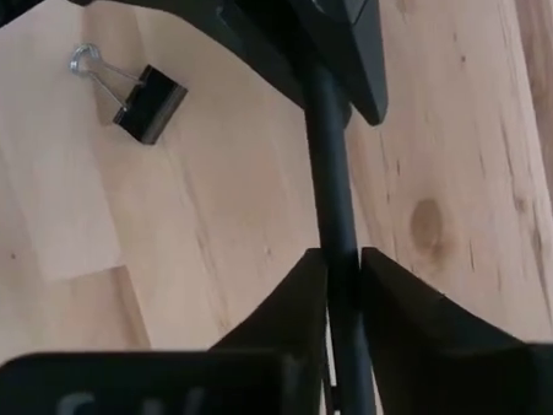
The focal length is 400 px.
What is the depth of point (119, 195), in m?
0.20
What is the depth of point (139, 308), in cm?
20.1
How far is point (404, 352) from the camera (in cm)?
6.9
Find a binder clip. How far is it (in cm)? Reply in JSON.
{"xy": [157, 95], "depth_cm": 18.0}
